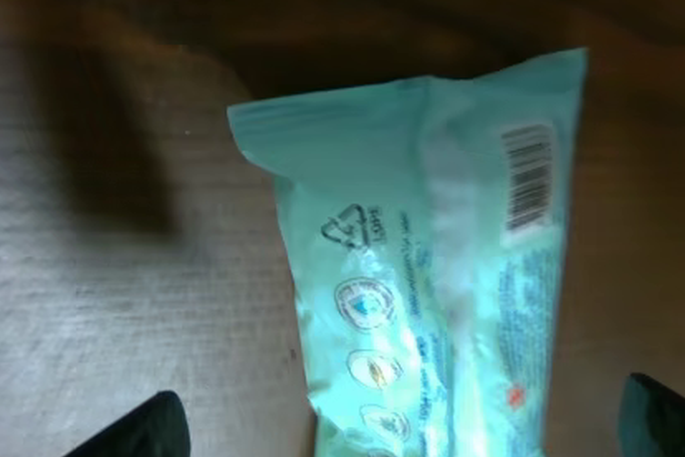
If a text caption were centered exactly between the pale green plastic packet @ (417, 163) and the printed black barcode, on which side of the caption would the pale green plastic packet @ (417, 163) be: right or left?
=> Left.
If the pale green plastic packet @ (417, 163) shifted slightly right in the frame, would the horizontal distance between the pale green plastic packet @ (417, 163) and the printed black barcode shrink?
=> Yes.
